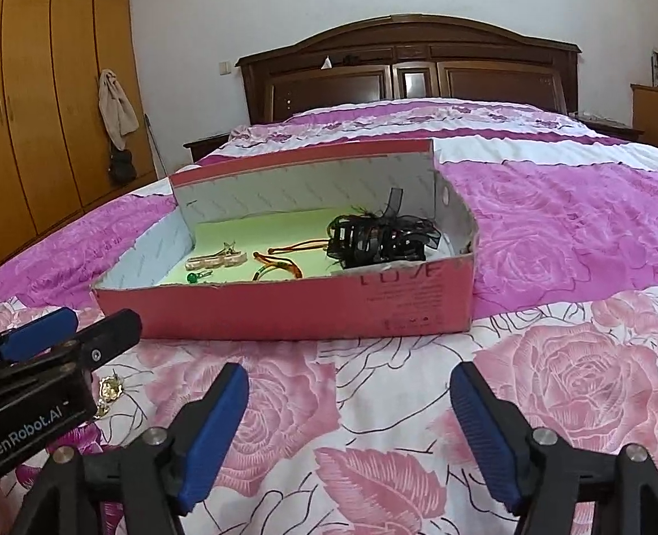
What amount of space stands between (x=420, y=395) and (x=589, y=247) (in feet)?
0.679

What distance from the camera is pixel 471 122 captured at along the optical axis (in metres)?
1.021

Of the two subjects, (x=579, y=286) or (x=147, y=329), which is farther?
(x=147, y=329)

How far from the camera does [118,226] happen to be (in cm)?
52.3

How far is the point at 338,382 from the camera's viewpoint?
0.175m

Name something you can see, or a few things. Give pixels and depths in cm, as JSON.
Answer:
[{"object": "box", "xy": [289, 310], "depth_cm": 19.6}]

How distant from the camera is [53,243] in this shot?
48.5 cm

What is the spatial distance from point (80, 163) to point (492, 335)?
7.515ft

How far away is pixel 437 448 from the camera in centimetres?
12.7

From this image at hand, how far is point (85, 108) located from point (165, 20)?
84.1 cm

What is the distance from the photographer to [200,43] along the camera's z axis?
1845 millimetres

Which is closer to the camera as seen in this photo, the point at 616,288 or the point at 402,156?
the point at 616,288

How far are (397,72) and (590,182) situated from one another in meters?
1.602

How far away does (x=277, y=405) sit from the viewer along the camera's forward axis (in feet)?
0.548

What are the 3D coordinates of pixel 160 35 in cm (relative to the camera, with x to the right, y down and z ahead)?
(-121.3, -163.5, 183.6)

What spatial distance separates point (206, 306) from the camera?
0.202 meters

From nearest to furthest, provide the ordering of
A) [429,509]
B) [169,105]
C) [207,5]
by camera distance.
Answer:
[429,509]
[207,5]
[169,105]

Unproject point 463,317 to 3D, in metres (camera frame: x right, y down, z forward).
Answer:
(0.078, 0.029, 0.189)
